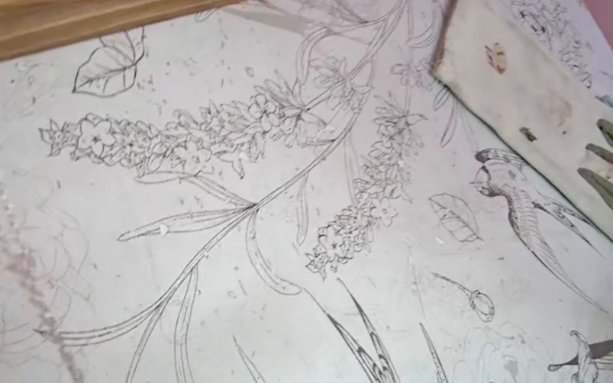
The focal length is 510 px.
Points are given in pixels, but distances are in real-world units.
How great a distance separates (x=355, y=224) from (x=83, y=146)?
0.546ft

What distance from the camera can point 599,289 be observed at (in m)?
0.45

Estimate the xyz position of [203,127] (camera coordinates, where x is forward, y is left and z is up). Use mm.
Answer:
(291, 61, 33)

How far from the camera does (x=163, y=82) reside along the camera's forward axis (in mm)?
289

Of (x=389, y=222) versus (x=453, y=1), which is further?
(x=453, y=1)

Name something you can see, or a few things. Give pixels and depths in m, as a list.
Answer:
- white board (550,133): 0.490 m

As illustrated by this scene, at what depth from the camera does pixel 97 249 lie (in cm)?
22.7

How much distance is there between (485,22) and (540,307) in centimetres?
23.7

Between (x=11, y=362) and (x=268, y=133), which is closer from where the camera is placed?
(x=11, y=362)

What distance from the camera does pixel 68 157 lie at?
237 millimetres

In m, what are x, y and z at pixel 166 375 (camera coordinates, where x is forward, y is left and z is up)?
(0.221, 0.065, -0.079)

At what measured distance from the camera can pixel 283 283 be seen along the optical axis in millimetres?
279

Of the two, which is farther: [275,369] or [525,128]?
[525,128]

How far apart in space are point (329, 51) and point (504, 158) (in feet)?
0.56

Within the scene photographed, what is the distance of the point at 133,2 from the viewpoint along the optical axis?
0.896 feet

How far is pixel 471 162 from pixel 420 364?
0.17m

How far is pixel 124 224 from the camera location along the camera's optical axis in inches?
9.42

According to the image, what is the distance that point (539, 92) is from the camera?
504 millimetres
